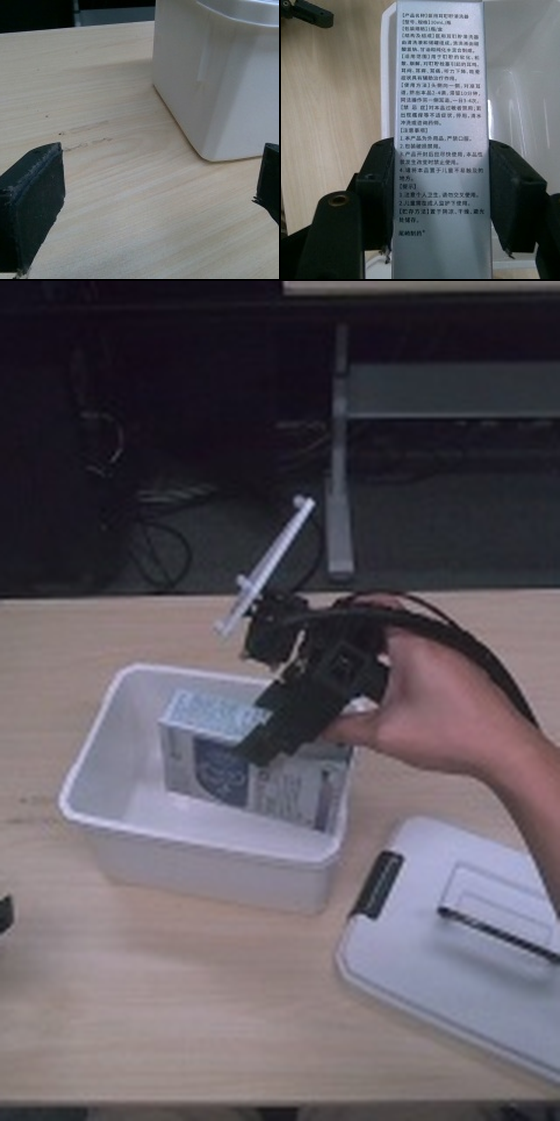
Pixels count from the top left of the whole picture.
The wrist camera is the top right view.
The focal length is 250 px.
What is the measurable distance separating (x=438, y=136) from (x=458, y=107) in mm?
11

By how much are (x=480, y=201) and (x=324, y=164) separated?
296 mm

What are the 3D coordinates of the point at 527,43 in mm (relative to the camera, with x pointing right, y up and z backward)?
(126, 113, -299)

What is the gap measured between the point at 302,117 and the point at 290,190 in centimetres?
10.0

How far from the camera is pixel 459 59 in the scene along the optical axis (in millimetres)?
83

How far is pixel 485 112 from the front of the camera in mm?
82

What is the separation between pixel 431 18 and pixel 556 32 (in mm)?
224

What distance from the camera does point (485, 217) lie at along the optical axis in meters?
0.079

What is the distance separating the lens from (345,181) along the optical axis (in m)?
0.330

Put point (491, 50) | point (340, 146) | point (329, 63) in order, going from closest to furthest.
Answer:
point (491, 50) → point (340, 146) → point (329, 63)

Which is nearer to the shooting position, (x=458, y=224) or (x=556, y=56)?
(x=458, y=224)

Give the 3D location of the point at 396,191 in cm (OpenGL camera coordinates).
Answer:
(-0.7, -1.6, -7.9)

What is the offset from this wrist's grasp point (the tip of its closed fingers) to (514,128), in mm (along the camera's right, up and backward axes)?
(118, 21, -227)

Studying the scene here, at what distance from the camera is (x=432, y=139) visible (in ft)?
0.262

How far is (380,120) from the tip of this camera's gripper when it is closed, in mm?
246

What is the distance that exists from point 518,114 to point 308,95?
0.295 m

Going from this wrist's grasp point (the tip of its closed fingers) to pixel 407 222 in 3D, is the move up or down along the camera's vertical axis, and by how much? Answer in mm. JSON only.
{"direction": "down", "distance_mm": 19}

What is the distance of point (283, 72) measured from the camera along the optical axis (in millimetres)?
365

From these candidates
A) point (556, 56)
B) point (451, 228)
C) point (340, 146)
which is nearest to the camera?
point (451, 228)

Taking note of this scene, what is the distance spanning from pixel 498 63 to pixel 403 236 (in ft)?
1.044

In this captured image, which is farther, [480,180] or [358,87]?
[358,87]

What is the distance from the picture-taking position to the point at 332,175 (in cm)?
33.3

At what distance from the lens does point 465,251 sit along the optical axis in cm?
7.6

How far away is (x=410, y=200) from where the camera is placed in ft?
0.254

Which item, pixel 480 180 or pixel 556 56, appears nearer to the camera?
pixel 480 180

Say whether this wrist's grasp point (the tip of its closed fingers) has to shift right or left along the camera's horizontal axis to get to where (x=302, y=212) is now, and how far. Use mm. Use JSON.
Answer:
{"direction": "left", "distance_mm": 159}

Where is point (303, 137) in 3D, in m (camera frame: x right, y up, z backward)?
(-0.161, 0.002, -0.344)
